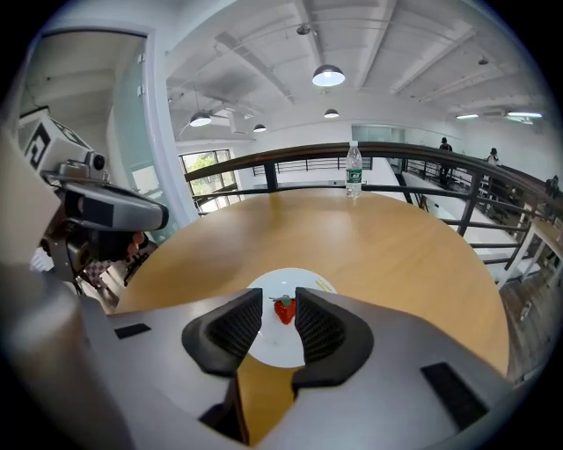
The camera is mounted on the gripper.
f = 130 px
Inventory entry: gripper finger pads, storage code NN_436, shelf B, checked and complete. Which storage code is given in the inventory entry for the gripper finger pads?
The storage code given for the gripper finger pads is NN_436.
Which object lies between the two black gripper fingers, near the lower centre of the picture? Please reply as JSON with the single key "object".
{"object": "strawberry"}
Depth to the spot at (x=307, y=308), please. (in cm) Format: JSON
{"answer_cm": 8.8}
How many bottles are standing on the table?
There is one bottle standing on the table.
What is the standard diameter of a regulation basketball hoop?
18 inches (about 45.7 cm)
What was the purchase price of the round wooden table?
The price of the table cannot be determined from the photo.
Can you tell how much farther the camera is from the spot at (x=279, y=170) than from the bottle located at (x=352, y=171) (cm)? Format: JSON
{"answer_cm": 481.1}
